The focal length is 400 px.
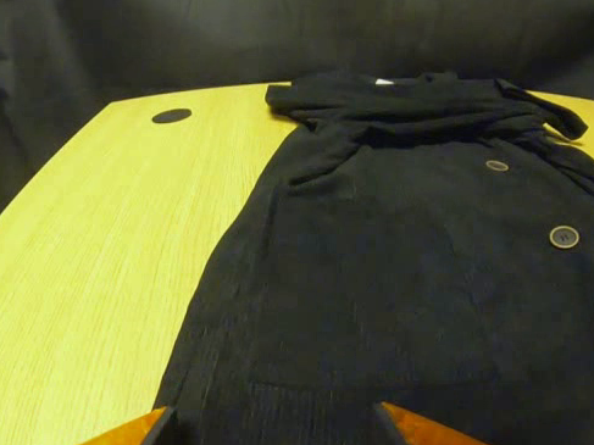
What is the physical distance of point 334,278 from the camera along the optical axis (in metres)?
0.195

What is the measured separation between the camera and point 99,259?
21.7 cm

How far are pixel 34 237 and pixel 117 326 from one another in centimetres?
13.6

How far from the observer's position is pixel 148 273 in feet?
0.668

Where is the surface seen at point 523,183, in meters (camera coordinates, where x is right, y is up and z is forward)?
(0.180, 0.038, 0.269)

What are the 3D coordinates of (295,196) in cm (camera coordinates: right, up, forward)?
(-0.1, 1.9, 25.2)

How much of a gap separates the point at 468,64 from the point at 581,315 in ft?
2.330

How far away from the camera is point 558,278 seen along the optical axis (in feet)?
0.611

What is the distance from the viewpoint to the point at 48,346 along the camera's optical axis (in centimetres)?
15.8

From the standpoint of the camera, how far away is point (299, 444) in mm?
121

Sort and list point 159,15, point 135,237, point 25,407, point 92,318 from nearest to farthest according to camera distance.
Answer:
point 25,407 < point 92,318 < point 135,237 < point 159,15

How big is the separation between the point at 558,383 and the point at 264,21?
2.307ft

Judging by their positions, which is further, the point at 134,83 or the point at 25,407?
the point at 134,83

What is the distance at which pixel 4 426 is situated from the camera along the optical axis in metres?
0.116

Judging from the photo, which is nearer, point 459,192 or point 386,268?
point 386,268

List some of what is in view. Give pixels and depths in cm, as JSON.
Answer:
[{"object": "black garment", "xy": [423, 293], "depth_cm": 18.4}, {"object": "smooth yellow wood table", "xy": [48, 293], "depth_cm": 19.1}]

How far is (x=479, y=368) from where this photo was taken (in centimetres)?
14.5

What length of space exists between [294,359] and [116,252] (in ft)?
0.451
